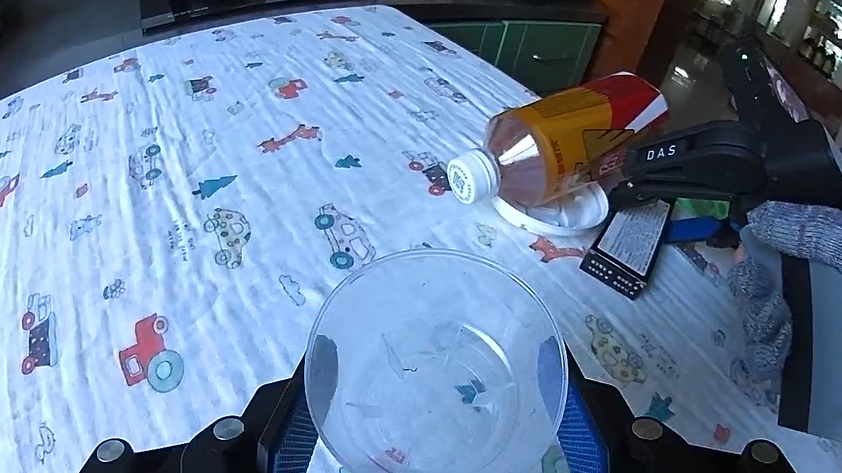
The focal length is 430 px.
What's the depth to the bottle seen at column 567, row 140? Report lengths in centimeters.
25.0 cm
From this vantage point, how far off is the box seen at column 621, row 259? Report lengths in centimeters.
25.5 cm
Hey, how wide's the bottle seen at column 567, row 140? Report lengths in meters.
0.063 m
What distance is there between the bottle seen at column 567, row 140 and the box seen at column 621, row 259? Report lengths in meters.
0.083 m
